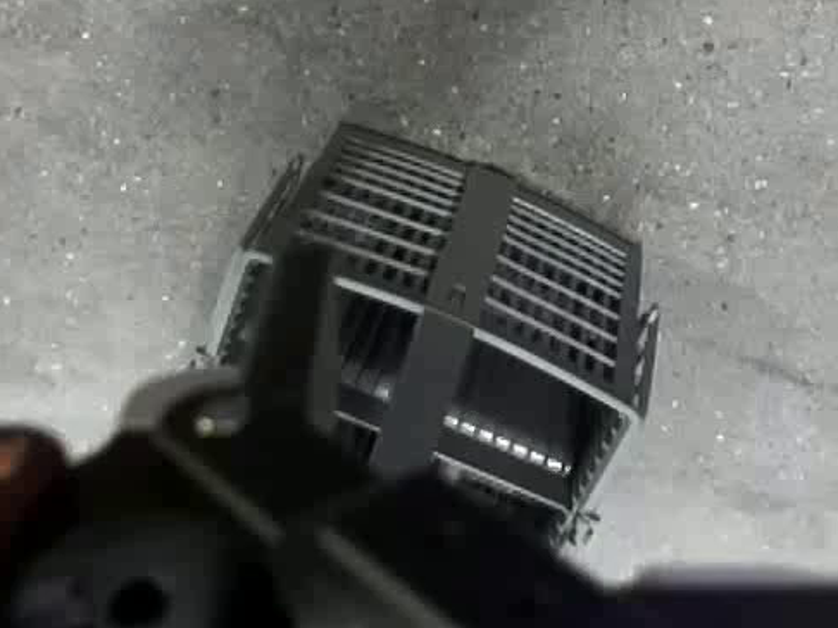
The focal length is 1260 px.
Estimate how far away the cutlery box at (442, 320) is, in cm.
44.5
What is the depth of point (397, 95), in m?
0.531
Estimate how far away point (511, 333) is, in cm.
43.7
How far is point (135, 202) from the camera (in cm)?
57.8
